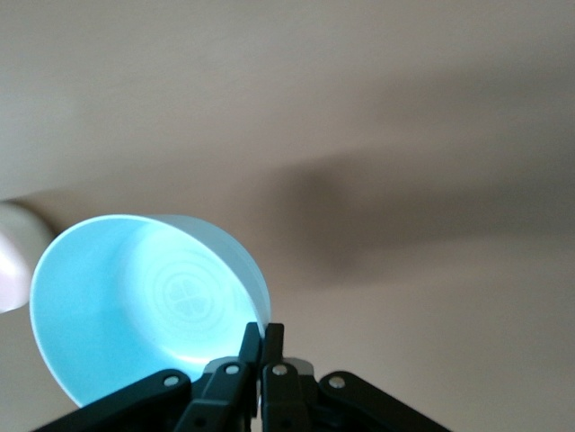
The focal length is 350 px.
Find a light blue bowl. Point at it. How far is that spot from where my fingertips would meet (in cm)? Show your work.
Where the fingertips would meet: at (266, 344), depth ~ 16.4 cm
Light blue bowl: at (138, 296), depth ~ 19.7 cm
Ahead = object depth - fingertip depth = 19.7 - 16.4 = 3.3 cm
Right of the fingertips ~ -7.5 cm
Down from the fingertips ~ -1.5 cm
Total distance = sqrt(ahead**2 + right**2 + down**2) = sqrt(3.3**2 + (-7.5)**2 + (-1.5)**2) = 8.3 cm
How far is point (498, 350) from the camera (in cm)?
32.0
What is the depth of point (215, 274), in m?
0.19
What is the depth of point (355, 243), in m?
0.31
